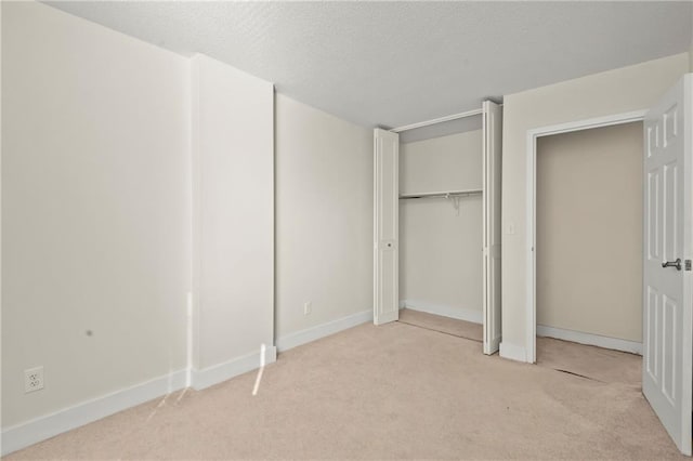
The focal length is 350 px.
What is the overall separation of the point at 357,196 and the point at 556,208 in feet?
7.16

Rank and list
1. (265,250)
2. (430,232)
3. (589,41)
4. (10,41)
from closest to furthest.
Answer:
(10,41) < (589,41) < (265,250) < (430,232)

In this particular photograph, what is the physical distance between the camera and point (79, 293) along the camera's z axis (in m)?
2.10

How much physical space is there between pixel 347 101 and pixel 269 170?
1106mm

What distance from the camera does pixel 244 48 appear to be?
2.41 meters

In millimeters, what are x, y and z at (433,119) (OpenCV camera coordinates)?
(998, -1271, 3984)

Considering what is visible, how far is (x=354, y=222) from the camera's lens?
421 cm

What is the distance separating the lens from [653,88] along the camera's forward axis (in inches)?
101

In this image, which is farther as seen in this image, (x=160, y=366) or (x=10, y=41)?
(x=160, y=366)

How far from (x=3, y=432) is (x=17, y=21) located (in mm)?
2188

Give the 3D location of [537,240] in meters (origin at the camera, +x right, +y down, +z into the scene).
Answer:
(2.11, 0.11, 3.85)

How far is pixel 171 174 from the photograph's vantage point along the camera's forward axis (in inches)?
98.7

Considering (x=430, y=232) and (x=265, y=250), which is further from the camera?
(x=430, y=232)

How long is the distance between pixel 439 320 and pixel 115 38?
13.7ft

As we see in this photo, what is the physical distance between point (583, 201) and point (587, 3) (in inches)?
86.7

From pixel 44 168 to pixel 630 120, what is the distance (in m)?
3.96

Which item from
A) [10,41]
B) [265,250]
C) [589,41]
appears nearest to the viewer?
[10,41]

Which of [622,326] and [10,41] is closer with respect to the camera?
[10,41]

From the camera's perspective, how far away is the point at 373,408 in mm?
2270

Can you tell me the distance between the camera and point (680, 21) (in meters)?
2.09

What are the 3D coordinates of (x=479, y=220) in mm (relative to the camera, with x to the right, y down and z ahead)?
(1654, -128, 4340)

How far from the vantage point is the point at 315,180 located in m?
3.72

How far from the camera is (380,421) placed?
2.12 metres
